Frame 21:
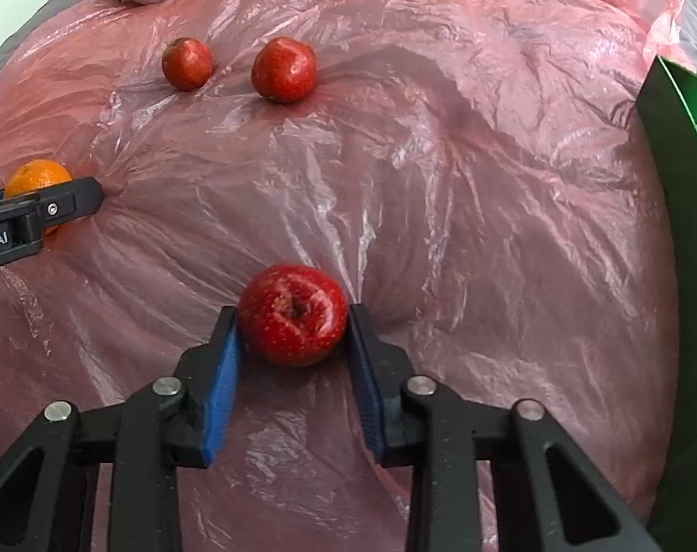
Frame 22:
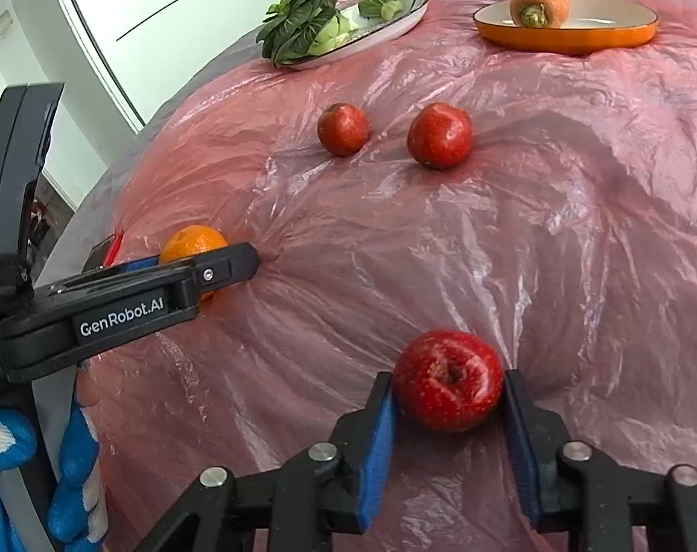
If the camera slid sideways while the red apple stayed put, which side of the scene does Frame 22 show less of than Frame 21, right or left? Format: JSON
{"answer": "right"}

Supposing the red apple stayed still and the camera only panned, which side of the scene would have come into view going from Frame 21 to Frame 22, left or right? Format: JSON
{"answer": "left"}

